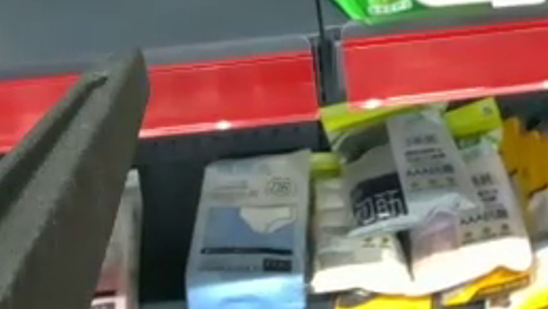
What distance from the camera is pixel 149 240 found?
83.0 centimetres

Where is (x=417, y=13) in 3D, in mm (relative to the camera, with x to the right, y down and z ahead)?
(79, -77, 366)

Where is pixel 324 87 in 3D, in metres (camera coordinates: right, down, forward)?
(0.030, -0.038, 0.388)

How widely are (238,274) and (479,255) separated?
25.6 centimetres

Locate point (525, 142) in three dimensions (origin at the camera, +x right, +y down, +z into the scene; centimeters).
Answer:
(31.0, -1.4, 81.5)

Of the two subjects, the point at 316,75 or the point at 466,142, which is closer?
the point at 316,75

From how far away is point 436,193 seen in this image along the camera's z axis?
70.3cm

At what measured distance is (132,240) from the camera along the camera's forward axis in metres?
0.789

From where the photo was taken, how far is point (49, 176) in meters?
0.099

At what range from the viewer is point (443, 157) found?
737 mm

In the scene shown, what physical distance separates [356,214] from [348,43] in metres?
0.389

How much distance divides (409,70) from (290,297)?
1.376 feet

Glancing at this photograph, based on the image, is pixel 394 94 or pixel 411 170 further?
pixel 411 170

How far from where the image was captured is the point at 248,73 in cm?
37.8

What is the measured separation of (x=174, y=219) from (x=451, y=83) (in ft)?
1.706

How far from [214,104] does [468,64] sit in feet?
0.469

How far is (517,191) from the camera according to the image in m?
0.767

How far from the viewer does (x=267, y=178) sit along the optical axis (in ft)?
2.632

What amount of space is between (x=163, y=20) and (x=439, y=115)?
0.450m

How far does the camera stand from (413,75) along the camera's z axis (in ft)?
1.239
